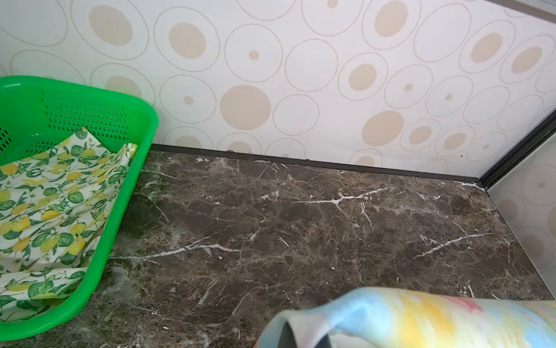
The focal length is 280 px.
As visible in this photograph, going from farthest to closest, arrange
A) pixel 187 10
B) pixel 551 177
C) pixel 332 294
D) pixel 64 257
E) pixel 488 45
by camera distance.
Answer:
pixel 551 177, pixel 488 45, pixel 332 294, pixel 187 10, pixel 64 257

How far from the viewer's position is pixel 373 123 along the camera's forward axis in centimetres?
65.3

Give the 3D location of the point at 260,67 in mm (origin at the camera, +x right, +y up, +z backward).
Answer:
(-30, 185, -533)

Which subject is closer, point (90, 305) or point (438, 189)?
point (90, 305)

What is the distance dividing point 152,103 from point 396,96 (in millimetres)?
508

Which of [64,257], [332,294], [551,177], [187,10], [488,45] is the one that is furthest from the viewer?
[551,177]

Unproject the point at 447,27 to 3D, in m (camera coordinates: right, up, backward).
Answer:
(0.313, 0.252, -0.492)

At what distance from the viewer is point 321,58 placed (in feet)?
1.728

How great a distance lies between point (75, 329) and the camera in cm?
38.8

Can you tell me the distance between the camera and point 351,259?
53.5 centimetres

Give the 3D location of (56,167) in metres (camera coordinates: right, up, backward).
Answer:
(-0.371, 0.010, -0.508)

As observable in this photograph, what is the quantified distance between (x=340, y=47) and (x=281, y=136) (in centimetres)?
22.6

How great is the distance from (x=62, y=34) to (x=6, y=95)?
0.135 m

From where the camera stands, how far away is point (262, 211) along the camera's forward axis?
56.1 cm

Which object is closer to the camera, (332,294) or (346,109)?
(332,294)

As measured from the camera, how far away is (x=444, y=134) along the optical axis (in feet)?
2.279

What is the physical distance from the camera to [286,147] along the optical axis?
684 mm

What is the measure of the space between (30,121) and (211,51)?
0.338 m

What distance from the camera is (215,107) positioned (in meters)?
0.587

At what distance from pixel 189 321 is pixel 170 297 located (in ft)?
0.148

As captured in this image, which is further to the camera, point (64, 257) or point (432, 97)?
point (432, 97)

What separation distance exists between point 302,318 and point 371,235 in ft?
1.755

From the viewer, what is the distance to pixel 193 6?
451 mm
